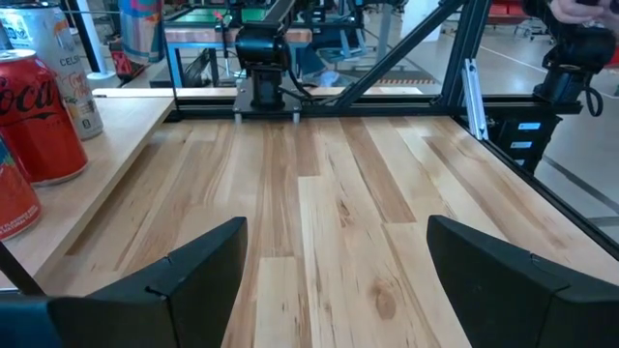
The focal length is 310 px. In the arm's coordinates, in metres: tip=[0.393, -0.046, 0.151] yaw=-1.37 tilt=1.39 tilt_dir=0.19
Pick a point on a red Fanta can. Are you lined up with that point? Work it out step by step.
Red Fanta can: at (20, 211)
Spot straight below the gripper: below the picture
Error right in the picture ≈ -0.252 m
Error up in the picture ≈ 0.126 m
Picture right, in the arm's axes = (cos(yaw), sin(yaw)) = (cos(-1.37), sin(-1.37)) = (0.199, -0.980)
Picture up, in the arm's axes = (-sin(yaw), cos(yaw)) = (0.980, 0.199)
Move = error right · picture right + error up · picture up = -0.252 · (0.199, -0.980) + 0.126 · (0.980, 0.199) = (0.073, 0.272) m
Target = tip + move = (0.393, -0.046) + (0.073, 0.272) = (0.466, 0.226) m
Length of the move = √(0.073² + 0.272²) = 0.282 m
Lined up (within 0.02 m)? 0.282 ≥ 0.02, so no
